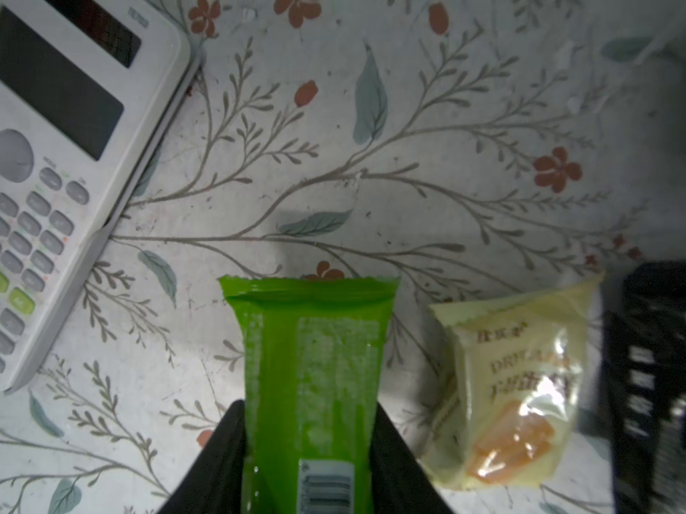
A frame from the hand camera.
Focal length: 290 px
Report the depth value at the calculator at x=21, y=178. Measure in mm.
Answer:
about 97 millimeters
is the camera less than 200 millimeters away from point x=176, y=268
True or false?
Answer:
true
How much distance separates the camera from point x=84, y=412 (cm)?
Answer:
about 13.0 centimeters
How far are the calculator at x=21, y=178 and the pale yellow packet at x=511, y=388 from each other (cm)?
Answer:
about 18.7 centimeters
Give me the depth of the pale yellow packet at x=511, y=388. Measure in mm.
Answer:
about 95 millimeters
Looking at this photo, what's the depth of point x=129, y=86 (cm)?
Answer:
about 9.2 centimeters
